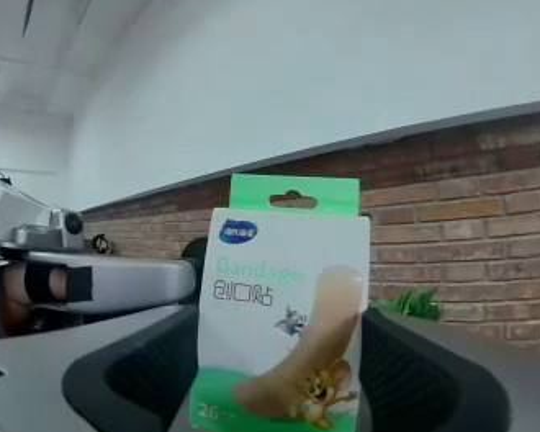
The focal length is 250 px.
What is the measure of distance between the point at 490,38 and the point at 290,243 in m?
0.736

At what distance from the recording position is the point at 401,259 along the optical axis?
684mm

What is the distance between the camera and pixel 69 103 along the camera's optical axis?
305.9cm

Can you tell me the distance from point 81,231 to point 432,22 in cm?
83.4

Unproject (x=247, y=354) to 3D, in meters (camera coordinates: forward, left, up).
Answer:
(0.091, 0.009, -0.054)

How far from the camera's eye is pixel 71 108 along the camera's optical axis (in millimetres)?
3205

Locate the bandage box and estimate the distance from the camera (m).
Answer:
(283, 323), 0.092 m

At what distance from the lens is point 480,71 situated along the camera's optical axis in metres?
0.411

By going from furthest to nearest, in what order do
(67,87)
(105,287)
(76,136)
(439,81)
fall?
(76,136)
(67,87)
(439,81)
(105,287)

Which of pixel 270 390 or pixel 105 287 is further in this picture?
pixel 105 287

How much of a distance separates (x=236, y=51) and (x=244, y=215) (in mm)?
1078

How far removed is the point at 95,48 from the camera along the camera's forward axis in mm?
2058

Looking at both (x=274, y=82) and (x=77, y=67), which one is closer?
(x=274, y=82)

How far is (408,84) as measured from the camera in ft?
1.726

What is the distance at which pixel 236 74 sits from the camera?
3.005 feet

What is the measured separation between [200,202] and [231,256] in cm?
124.7

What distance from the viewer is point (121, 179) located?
1705 mm

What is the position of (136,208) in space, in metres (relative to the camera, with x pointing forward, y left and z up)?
(1.845, 1.055, 0.045)

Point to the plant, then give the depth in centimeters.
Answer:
(414, 306), 47.2 centimeters
